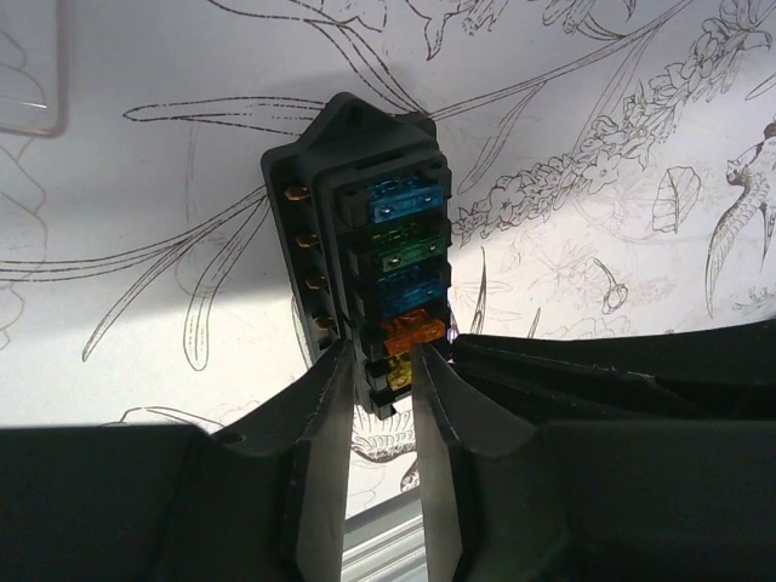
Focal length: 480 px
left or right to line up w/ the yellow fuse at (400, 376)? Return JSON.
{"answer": "right"}
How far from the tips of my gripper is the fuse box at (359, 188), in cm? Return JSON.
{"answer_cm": 5}
